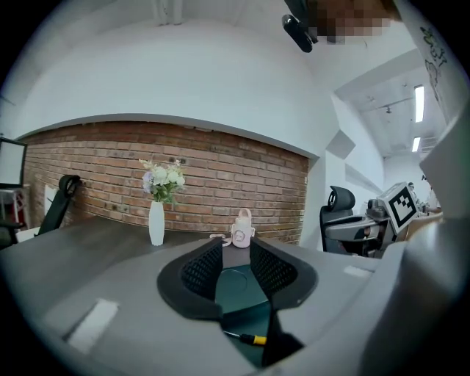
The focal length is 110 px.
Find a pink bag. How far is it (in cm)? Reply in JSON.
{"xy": [242, 230], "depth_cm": 52.7}
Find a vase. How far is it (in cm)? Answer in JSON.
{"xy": [156, 216], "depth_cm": 42.5}
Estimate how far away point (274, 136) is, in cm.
67.4
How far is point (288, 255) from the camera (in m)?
0.062
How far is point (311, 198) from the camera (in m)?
0.889
